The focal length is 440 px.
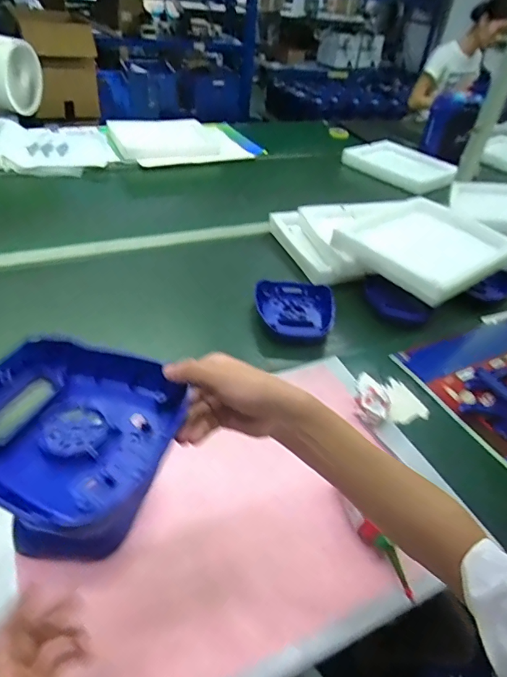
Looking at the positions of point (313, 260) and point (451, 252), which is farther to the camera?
point (451, 252)

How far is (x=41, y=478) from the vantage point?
1.145 ft

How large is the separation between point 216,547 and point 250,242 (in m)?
0.838

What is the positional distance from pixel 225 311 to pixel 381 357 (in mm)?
516

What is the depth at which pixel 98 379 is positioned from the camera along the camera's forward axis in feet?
1.436

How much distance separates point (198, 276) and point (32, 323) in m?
0.430

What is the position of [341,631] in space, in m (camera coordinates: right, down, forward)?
(0.101, 0.335, 0.507)

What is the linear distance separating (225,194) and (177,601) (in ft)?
4.678

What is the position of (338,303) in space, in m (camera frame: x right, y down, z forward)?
(0.209, -0.086, 1.089)

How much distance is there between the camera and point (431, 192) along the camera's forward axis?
84.39 inches

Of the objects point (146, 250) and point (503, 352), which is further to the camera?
point (146, 250)

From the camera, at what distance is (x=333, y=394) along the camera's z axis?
2.590ft

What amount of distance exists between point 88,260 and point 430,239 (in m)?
0.993

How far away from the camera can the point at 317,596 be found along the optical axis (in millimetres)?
532

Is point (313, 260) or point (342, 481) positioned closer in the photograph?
point (342, 481)

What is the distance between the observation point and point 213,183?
1.644 m

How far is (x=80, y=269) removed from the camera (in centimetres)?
107.5

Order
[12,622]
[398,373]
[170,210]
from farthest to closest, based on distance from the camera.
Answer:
1. [170,210]
2. [398,373]
3. [12,622]

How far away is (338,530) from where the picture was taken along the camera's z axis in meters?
0.585

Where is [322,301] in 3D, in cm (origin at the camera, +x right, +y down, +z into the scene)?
(15.7, -8.5, 101.2)

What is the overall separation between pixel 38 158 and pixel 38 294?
0.701m

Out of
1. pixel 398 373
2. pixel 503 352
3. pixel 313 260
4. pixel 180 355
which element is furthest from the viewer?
pixel 180 355

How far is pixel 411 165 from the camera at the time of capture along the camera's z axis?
77.65 inches
